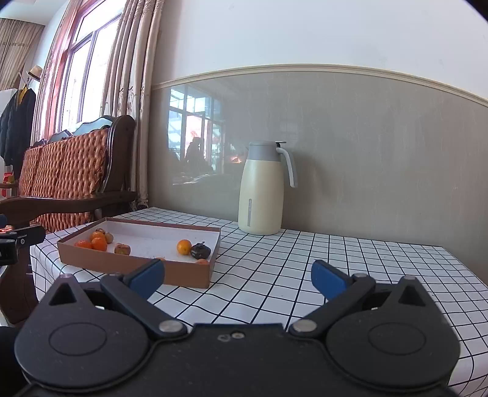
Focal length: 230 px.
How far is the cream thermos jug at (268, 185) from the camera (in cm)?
65.4
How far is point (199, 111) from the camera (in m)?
0.836
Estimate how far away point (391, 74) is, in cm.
54.5
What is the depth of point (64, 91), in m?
1.495
